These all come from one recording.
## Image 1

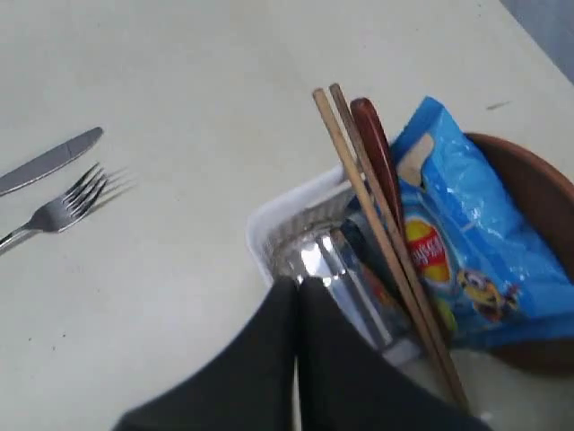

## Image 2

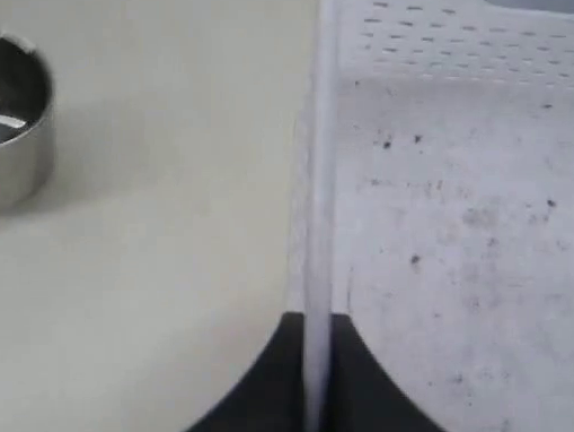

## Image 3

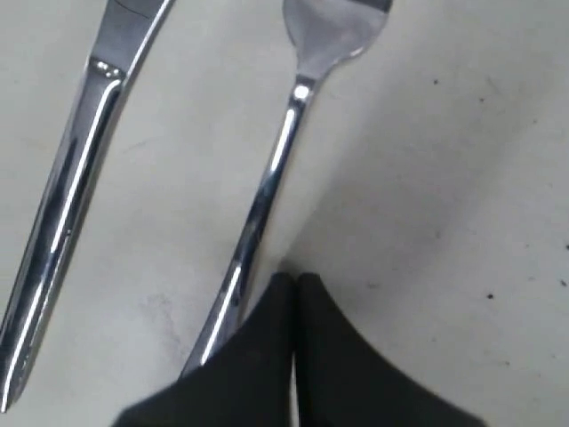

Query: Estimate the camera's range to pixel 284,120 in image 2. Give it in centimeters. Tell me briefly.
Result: Close to 41.3 centimeters.
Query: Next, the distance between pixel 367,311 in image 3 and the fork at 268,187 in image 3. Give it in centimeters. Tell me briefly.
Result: I get 4.4 centimeters.
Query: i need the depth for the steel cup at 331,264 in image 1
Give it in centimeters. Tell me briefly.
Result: That's 26.5 centimeters.
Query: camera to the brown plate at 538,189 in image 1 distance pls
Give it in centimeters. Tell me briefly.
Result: 21.4 centimeters, roughly.
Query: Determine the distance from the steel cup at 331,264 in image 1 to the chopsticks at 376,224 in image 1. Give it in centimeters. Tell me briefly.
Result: I'd say 3.6 centimeters.
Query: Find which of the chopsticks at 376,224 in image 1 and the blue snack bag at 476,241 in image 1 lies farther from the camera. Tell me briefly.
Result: The chopsticks is the farther one.
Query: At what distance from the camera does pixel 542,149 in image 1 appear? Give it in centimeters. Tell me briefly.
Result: About 36.3 centimeters from the camera.
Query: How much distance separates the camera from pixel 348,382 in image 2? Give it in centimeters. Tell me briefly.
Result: Maybe 8.6 centimeters.
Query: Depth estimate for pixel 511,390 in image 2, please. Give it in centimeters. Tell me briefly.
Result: Maybe 17.5 centimeters.
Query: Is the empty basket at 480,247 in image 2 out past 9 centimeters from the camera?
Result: yes
